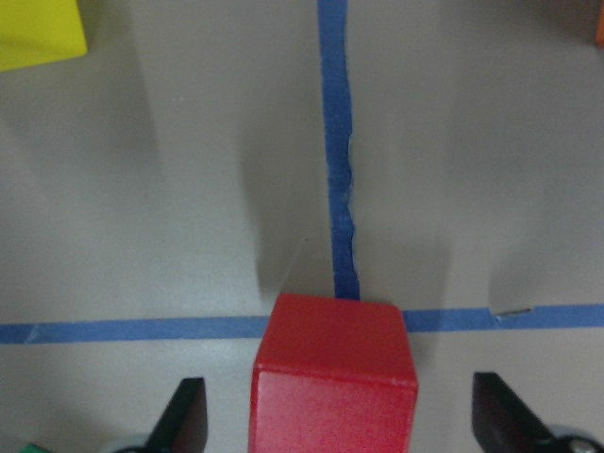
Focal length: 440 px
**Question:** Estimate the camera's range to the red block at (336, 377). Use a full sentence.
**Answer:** Looking through the camera, the red block at (336, 377) is about 12.9 centimeters away.

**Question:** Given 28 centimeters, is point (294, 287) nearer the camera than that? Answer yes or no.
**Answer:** Yes

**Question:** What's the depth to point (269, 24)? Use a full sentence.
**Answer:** The distance between the camera and point (269, 24) comes out to 14.7 centimeters.

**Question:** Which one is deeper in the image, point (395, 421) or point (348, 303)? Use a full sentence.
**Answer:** Given point (348, 303) and point (395, 421), the farther one from the lens is point (348, 303).

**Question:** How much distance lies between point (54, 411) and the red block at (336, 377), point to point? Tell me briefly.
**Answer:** Straight-line distance, point (54, 411) to the red block at (336, 377): 15.4 centimeters.

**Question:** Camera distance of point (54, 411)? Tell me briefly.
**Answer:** The z-distance from the camera to point (54, 411) is 20.6 centimeters.

